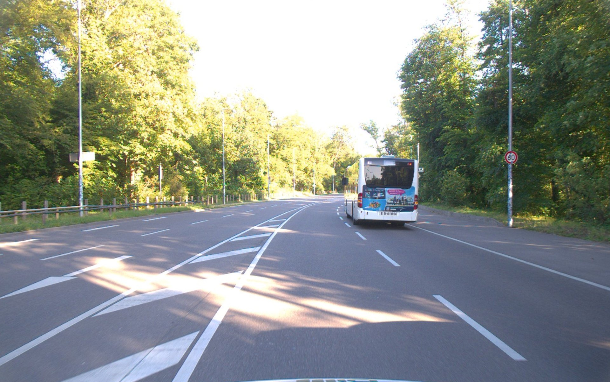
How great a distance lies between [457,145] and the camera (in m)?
45.2

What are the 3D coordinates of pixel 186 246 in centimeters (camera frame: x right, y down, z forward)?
(-354, 160, 1464)

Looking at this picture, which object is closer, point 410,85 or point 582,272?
point 582,272

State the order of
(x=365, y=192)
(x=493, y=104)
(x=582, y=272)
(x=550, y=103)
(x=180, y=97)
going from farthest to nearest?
(x=180, y=97) → (x=493, y=104) → (x=550, y=103) → (x=365, y=192) → (x=582, y=272)

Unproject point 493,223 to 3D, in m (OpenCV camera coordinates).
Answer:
(9.68, 1.78, 27.06)

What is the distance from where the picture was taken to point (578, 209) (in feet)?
67.4

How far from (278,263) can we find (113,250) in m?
5.11

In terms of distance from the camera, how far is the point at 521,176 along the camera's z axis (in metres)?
28.5

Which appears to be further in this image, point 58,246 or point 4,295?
point 58,246

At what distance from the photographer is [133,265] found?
35.3ft

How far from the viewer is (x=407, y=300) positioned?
25.0 ft

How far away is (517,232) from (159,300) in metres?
17.8

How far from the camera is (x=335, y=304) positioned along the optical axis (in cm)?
727

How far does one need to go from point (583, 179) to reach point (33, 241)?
65.0 ft

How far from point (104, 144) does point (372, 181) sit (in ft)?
62.5

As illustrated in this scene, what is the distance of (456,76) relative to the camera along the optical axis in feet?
141

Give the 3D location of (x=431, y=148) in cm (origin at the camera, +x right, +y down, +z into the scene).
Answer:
(1095, -343, 4633)

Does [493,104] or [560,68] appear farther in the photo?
[493,104]

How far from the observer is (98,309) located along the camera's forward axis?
6793 millimetres

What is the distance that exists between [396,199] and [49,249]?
41.2 ft

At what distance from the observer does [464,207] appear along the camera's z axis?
3845cm

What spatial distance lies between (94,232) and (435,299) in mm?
15472

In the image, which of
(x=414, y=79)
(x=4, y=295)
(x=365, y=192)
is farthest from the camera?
(x=414, y=79)
